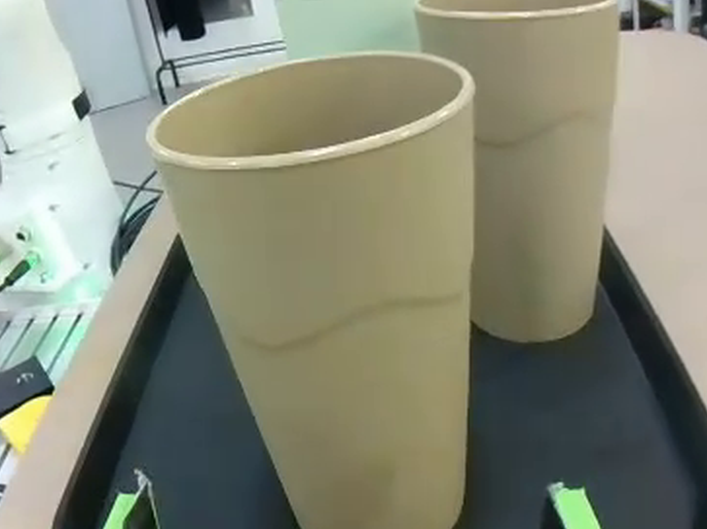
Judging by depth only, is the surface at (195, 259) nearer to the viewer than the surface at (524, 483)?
yes
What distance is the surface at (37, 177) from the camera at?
68.6 centimetres
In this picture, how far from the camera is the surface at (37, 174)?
68.4 centimetres
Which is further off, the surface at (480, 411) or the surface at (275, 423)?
the surface at (480, 411)
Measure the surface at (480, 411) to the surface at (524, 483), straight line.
4.4 centimetres
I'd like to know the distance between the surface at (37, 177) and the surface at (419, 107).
59.6 centimetres
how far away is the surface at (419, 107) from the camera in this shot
20.5 centimetres
